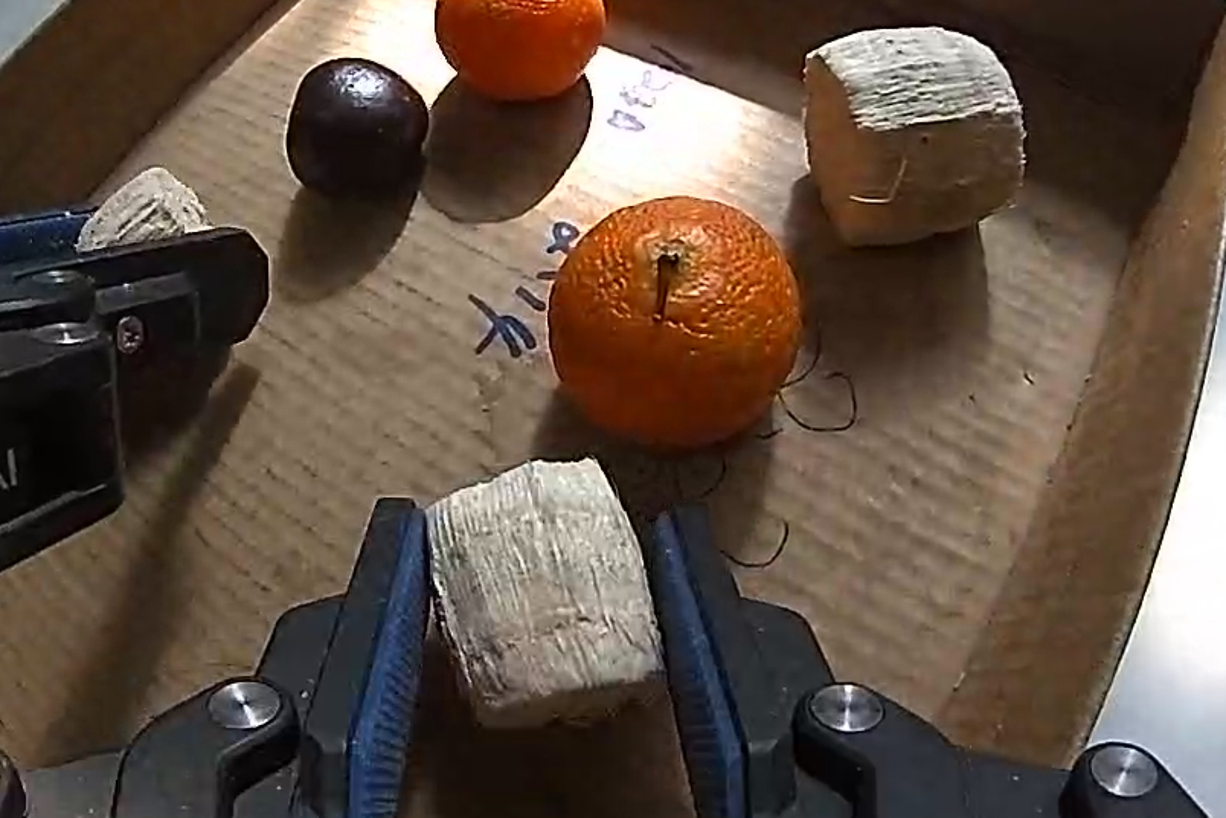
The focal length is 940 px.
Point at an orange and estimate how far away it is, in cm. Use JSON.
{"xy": [676, 299], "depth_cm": 11.7}
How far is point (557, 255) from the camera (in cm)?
15.7
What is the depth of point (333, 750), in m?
0.072
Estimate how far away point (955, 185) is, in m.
0.130
